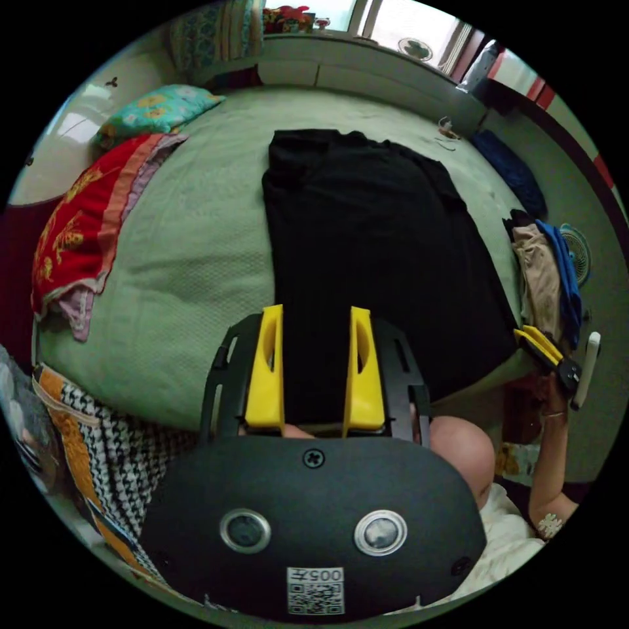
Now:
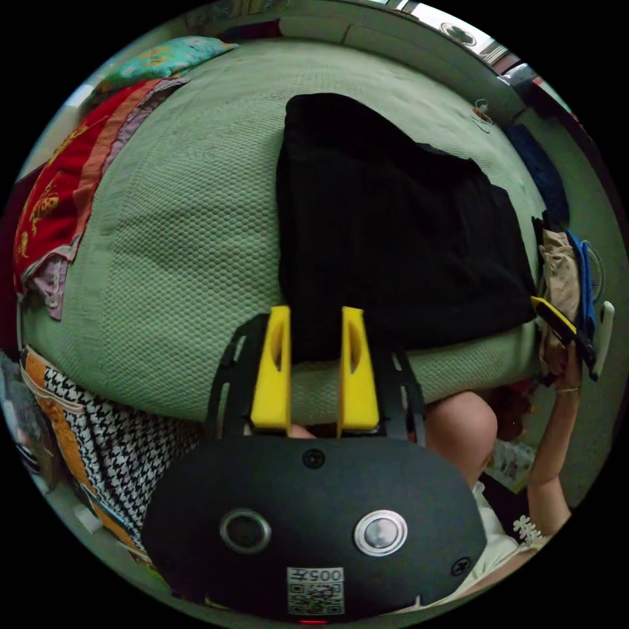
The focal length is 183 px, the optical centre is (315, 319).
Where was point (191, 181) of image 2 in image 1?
[204, 235]
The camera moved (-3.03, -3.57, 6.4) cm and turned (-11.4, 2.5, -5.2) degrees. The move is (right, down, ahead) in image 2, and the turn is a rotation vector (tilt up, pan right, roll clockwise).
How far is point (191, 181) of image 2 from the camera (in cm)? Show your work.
In image 1: (204, 235)
Lens distortion: too large to triangulate
Estimated depth: about 18.1 cm
